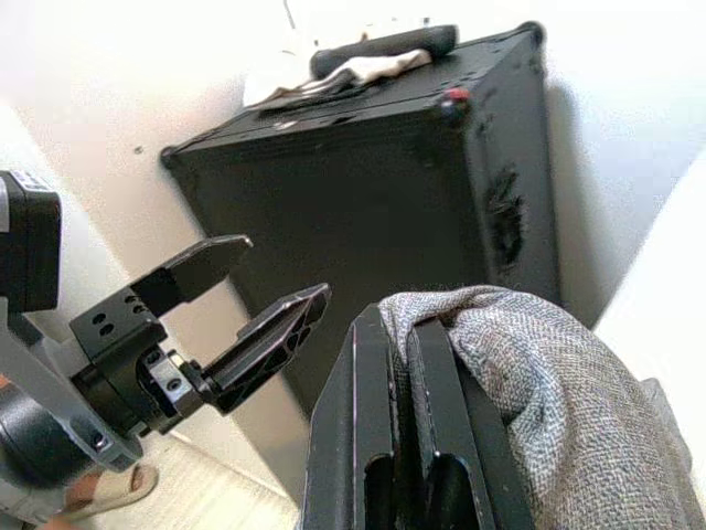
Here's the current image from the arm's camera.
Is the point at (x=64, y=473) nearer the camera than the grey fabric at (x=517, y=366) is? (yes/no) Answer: no
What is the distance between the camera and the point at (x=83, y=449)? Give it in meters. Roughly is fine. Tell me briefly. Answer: The camera is separated from the point at (x=83, y=449) by 0.16 m.
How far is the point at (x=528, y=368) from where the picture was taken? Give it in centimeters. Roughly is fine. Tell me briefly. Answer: The point at (x=528, y=368) lies at roughly 8 cm from the camera.
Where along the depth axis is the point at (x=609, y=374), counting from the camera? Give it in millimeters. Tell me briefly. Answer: Seen from the camera, the point at (x=609, y=374) lies at a depth of 87 mm.
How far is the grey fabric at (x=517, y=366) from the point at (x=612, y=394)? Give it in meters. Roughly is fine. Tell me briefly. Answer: Straight-line distance, the grey fabric at (x=517, y=366) to the point at (x=612, y=394): 0.02 m.
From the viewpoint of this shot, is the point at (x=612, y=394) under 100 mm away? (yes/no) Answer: yes
